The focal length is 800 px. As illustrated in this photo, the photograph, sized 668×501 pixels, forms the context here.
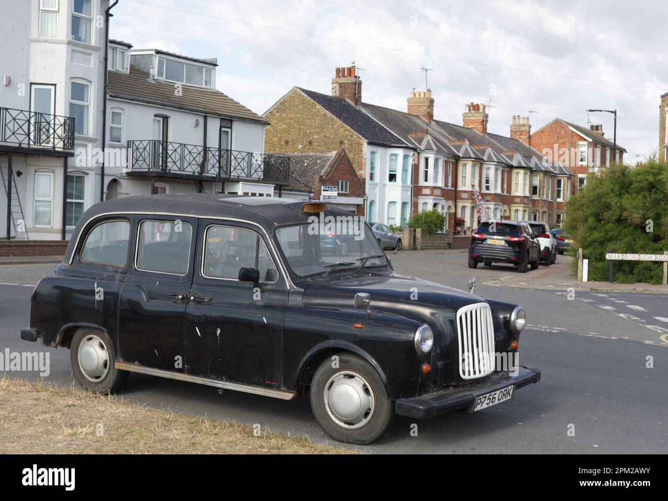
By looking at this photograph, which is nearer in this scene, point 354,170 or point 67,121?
point 67,121

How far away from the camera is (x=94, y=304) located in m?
7.53

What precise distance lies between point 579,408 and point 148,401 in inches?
160

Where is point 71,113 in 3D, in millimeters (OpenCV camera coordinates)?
(-10426, -5458, 31902)

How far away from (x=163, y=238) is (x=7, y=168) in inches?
1003

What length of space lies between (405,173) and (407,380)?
50288 millimetres

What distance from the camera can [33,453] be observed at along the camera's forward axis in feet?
18.4

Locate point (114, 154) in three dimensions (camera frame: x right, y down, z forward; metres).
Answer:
(-9.29, -4.06, 33.99)

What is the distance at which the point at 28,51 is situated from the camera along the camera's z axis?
3087 centimetres

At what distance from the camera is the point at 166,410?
22.9 ft

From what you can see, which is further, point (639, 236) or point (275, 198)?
point (639, 236)

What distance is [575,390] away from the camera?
8446 millimetres

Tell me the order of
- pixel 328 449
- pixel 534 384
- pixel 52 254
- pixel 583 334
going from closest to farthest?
pixel 328 449 → pixel 534 384 → pixel 583 334 → pixel 52 254

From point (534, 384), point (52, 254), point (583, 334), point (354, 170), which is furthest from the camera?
point (354, 170)

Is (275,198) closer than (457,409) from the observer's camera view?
No

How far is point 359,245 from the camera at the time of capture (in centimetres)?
768

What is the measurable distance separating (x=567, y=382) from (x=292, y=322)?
3.87m

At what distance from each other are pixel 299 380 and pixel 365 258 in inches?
62.8

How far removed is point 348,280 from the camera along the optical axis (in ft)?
22.7

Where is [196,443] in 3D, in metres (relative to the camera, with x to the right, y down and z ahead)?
(-1.01, 1.42, 5.88)

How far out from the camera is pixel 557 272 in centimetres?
2906

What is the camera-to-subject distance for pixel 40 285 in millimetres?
7965

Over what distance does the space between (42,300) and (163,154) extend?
2841cm
